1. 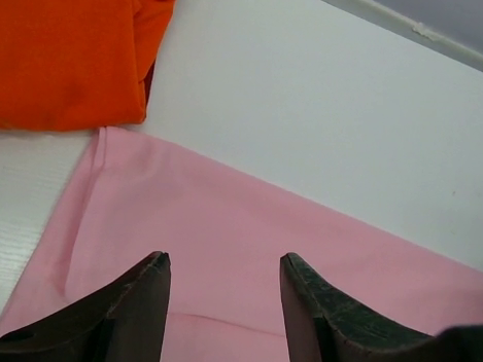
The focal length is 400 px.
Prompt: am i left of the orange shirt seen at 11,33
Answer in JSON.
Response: {"result": false}

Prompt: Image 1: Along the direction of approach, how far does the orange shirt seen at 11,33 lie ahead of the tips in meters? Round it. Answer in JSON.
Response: {"result_m": 0.20}

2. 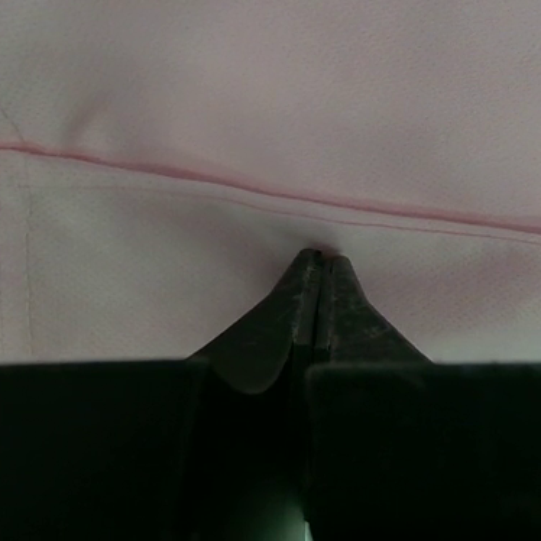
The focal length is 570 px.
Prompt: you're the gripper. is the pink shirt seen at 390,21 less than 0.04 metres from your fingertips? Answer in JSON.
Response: {"result": false}

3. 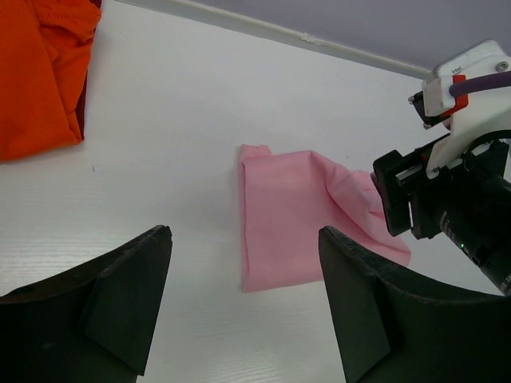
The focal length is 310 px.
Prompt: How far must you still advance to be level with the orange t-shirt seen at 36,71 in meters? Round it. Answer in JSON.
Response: {"result_m": 0.21}

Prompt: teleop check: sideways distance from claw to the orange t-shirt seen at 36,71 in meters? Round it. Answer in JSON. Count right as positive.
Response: {"right_m": -0.21}

